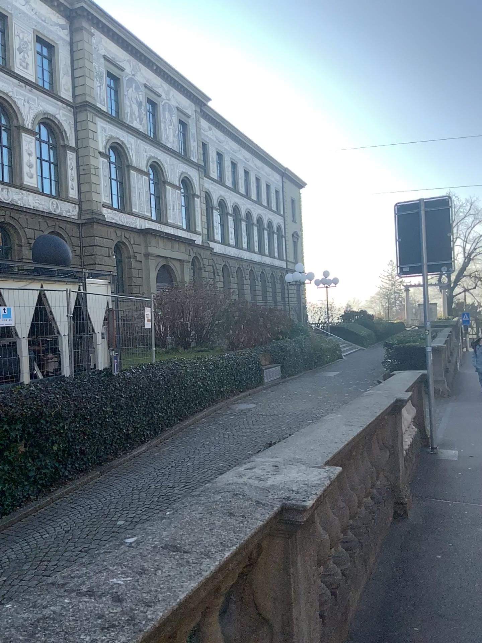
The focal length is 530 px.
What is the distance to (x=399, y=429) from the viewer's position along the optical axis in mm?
4855

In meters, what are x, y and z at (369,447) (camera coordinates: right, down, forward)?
(0.98, 1.01, 4.05)

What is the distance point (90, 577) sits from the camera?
1.17 meters

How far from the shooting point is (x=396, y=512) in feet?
15.3

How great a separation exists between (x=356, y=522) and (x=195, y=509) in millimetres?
2251

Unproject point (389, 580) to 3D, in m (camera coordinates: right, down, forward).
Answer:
(0.97, 1.72, 3.44)

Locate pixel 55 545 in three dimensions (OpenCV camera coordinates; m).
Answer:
(-0.50, 0.62, 1.43)

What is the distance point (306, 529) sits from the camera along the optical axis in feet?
6.49

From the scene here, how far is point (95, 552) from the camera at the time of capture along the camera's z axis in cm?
132

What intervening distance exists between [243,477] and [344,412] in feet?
5.81

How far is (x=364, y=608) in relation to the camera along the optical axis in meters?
3.11

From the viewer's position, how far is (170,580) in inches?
46.9

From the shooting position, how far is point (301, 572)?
78.8 inches

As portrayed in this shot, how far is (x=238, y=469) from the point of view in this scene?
2100 millimetres
